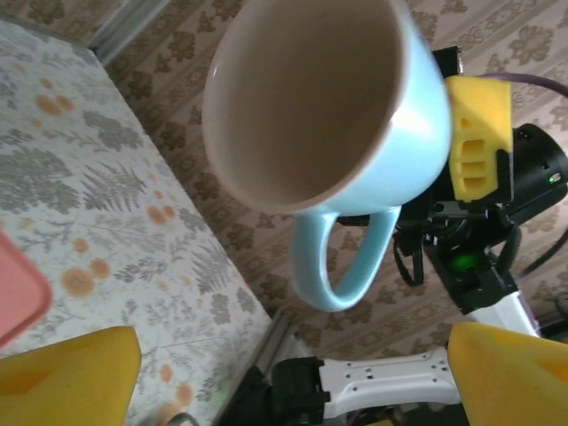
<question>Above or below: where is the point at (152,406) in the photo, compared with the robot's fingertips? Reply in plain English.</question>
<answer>In the photo, the point at (152,406) is below the robot's fingertips.</answer>
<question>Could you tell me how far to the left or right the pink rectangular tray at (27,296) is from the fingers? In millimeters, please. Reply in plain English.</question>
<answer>The lateral shift required before the jaws line up with the pink rectangular tray at (27,296) is 274 millimeters left.</answer>
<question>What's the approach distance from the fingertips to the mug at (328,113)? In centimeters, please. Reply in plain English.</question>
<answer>The fingertips would draw even with the mug at (328,113) after a forward move of 10.3 centimeters.</answer>
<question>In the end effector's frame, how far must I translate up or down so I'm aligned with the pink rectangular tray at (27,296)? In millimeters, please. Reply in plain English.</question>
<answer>In gripper coordinates, the vertical correction needed to align with the pink rectangular tray at (27,296) is 162 millimeters down.</answer>
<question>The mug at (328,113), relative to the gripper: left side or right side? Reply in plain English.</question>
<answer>Aligning the TCP with the mug at (328,113) requires a shift to the right.</answer>
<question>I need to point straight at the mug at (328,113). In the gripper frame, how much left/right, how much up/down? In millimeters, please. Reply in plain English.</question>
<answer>To line the gripper up with the mug at (328,113) in its own frame, it should move 18 millimeters right and 42 millimeters up.</answer>
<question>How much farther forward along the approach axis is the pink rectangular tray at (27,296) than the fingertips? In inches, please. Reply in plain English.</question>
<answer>The axial distance from the jaws to the pink rectangular tray at (27,296) is 8.4 inches.</answer>
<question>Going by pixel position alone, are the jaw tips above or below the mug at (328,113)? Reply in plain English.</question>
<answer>In the picture, the jaw tips are below the mug at (328,113).</answer>
